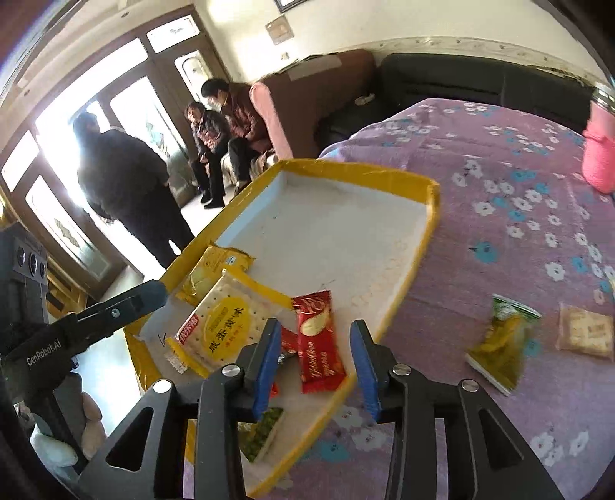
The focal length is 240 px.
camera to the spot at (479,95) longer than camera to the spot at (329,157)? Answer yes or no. yes
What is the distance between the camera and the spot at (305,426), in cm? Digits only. 14.1
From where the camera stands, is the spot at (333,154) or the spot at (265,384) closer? spot at (265,384)
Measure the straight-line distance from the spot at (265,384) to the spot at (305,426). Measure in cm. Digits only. 9.5
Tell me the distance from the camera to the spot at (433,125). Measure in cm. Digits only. 36.2
